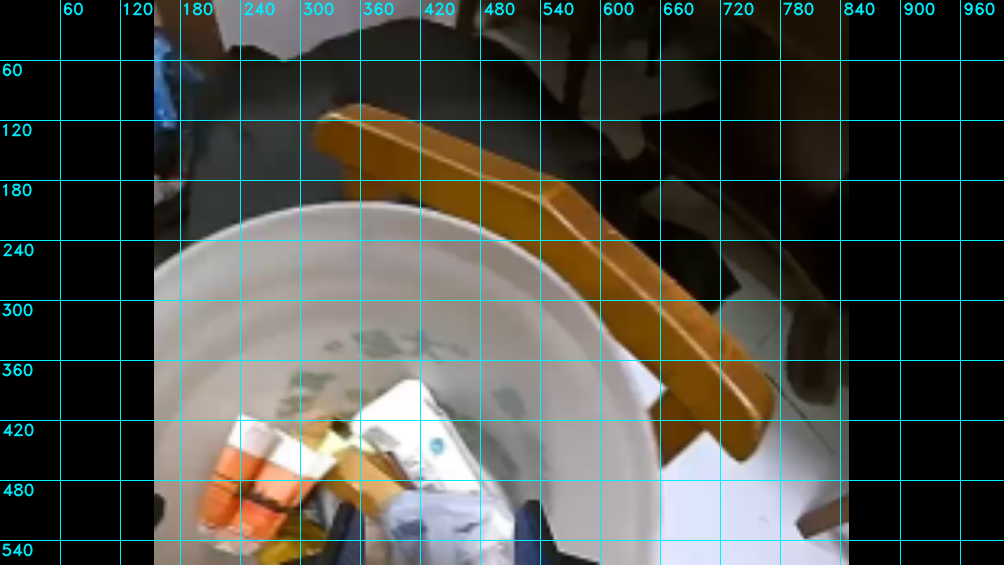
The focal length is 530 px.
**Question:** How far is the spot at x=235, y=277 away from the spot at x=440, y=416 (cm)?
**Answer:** 16.8 centimeters.

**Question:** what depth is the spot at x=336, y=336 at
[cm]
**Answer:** 31.2 centimeters.

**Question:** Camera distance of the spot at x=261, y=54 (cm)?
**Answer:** 106.0 centimeters.

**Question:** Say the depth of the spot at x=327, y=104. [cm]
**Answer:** 87.3 centimeters.

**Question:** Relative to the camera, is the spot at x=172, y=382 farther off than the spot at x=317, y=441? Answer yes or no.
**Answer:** No.

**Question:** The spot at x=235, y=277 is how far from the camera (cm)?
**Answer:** 24.0 centimeters.

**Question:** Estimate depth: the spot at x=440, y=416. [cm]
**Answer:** 34.5 centimeters.

